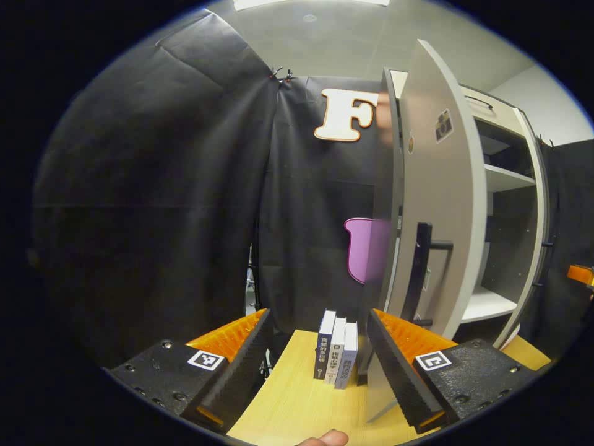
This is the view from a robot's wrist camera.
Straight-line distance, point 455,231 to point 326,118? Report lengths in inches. 28.4
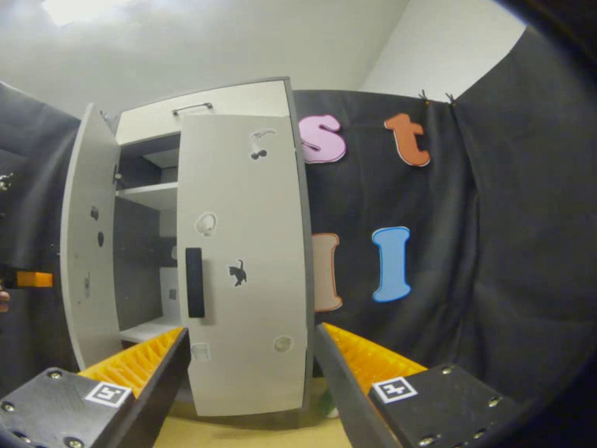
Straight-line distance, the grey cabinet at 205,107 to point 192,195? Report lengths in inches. 12.5
